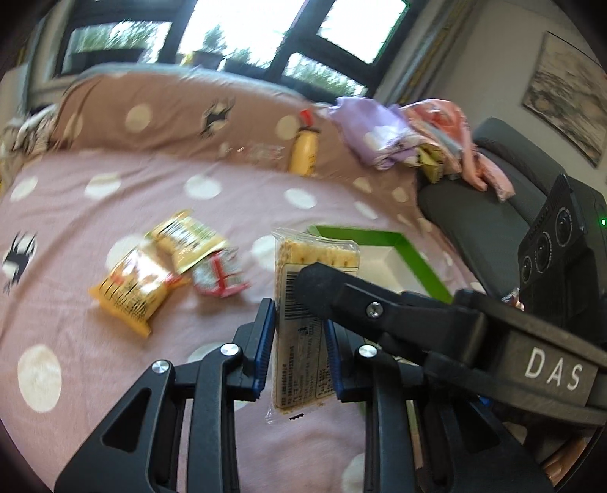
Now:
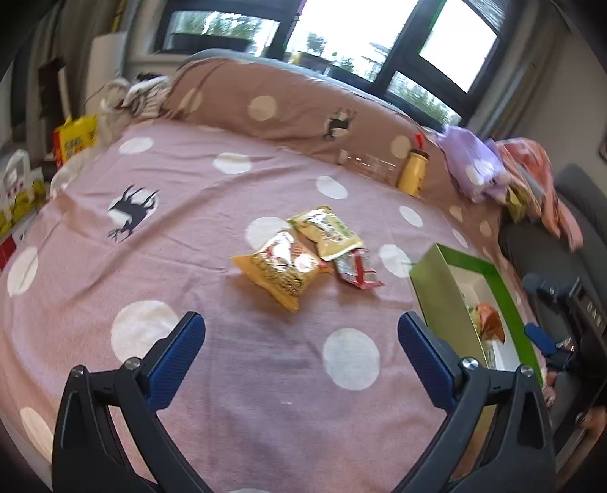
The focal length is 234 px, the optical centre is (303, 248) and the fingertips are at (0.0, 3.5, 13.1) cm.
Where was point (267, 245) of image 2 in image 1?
[113, 271]
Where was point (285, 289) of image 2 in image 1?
[131, 314]
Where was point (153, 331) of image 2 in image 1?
[42, 375]
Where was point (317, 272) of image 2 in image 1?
[166, 288]
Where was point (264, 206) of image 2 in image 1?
[126, 226]
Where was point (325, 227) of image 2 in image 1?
[178, 235]
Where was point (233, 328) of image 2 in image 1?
[98, 362]
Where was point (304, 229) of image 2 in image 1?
[160, 242]
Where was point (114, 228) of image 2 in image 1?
[7, 282]
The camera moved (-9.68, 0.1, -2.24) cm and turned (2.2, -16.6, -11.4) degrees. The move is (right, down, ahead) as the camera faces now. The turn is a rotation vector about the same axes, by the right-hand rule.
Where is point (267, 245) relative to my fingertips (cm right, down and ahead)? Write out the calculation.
Same point in image 1: (113, 271)
Lens distortion: too large to triangulate
Depth by eye ≈ 24.6 cm
Right of the camera = (x − centre x) × depth / focal length = (267 − 303) × 24.6 / 234 = -3.8 cm
Down from the camera = (y − centre y) × depth / focal length = (245 − 248) × 24.6 / 234 = -0.3 cm
Offset = (right, down, depth) − fingertips = (-3.8, -0.3, 24.6) − (0.0, 3.5, 13.1) = (-3.8, -3.8, 11.5) cm
Between the fingers? no
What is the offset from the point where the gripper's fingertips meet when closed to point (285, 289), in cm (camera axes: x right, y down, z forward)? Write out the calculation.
Same point in image 1: (131, 314)
Lens distortion: too large to triangulate
Depth by eye ≈ 22.6 cm
Right of the camera = (x − centre x) × depth / focal length = (285 − 303) × 22.6 / 234 = -1.7 cm
Down from the camera = (y − centre y) × depth / focal length = (289 − 248) × 22.6 / 234 = 4.0 cm
Offset = (right, down, depth) − fingertips = (-1.7, 4.0, 22.6) − (0.0, 3.5, 13.1) = (-1.7, 0.5, 9.5) cm
Between the fingers? no
